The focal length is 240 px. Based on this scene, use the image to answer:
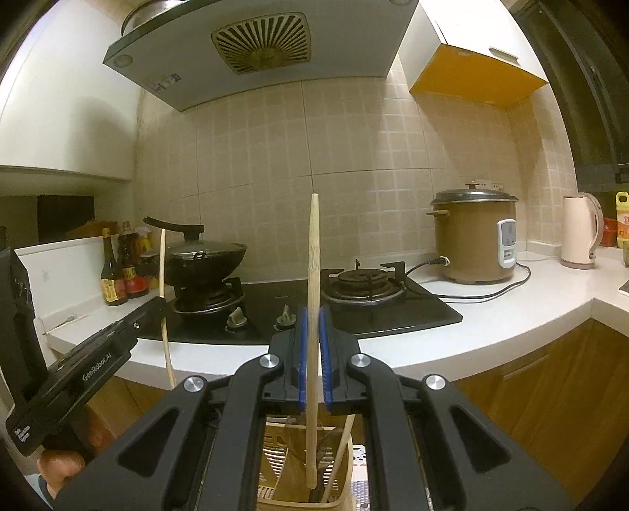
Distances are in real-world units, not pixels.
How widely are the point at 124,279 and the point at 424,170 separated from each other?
1.170 meters

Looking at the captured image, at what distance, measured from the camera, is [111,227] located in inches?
26.98

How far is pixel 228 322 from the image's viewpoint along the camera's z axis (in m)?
0.420

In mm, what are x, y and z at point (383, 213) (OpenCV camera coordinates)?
(247, -152, 827)

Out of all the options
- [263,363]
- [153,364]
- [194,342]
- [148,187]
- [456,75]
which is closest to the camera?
[263,363]

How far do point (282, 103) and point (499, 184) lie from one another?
94.9cm

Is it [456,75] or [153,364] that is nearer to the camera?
[153,364]

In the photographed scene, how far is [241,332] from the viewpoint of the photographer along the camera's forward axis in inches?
15.97

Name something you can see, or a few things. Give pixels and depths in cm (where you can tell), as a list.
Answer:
- slatted utensil holder (283, 464)
- gas hob (299, 311)
- lidded wok (205, 256): 48.6 cm
- white counter (491, 326): 30.7 cm
- brown rice cooker (474, 236): 49.3 cm

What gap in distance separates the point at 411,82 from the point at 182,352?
1091 millimetres

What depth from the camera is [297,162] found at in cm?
81.7

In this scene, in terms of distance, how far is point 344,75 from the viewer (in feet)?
2.439

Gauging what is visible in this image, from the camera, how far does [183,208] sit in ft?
2.829

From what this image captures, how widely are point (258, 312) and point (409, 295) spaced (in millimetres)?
334

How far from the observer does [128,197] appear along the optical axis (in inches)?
33.14

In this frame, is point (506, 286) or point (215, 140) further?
point (215, 140)

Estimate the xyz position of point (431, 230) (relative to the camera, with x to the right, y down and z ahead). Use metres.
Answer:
(0.439, -0.097, 0.824)

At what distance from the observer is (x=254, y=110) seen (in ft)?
2.598
